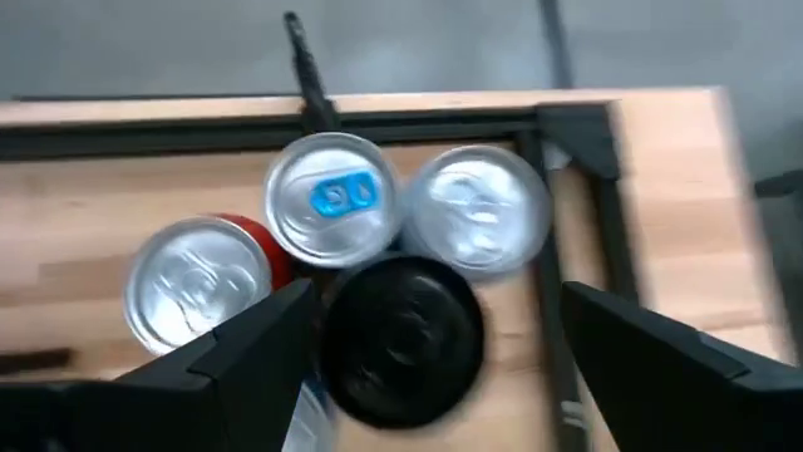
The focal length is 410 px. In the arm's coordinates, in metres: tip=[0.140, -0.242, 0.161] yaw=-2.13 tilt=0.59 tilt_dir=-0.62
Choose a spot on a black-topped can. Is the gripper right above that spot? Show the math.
Black-topped can: at (402, 329)
Spot straight below the gripper: (439, 299)
Gap right in the image ≈ -0.013 m
Gap up in the image ≈ -0.010 m
Image right, in the arm's axes = (cos(yaw), sin(yaw)) = (cos(-2.13), sin(-2.13)) = (-0.531, -0.848)
Image up, in the arm's axes = (-sin(yaw), cos(yaw)) = (0.848, -0.531)
Move = gap right × image right + gap up × image up = -0.013 × (-0.531, -0.848) + (-0.010) × (0.848, -0.531) = (-0.002, 0.016) m
Target = tip + move = (0.140, -0.242) + (-0.002, 0.016) = (0.138, -0.226) m
Length of the move = √((-0.002)² + 0.016²) = 0.016 m
Lined up (within 0.02 m)? 0.016 < 0.02, so yes
